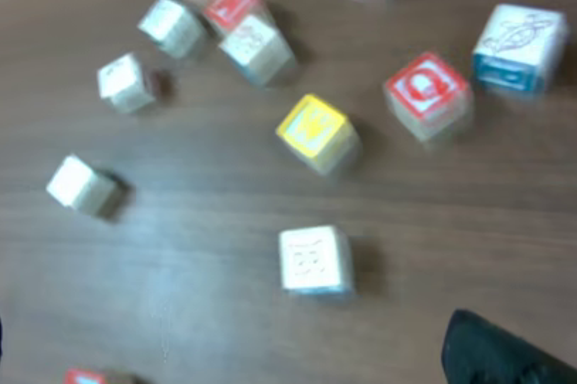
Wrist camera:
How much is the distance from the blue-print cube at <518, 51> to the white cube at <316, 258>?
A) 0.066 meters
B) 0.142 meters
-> B
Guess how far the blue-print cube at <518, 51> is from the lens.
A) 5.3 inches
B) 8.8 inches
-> B
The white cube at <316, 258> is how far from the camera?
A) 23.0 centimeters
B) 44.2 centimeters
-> A
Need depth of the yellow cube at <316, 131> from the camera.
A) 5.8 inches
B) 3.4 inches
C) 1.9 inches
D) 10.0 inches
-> D
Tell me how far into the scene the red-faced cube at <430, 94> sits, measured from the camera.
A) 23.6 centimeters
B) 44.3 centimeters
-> A
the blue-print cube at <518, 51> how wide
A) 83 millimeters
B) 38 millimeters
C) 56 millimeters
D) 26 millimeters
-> B
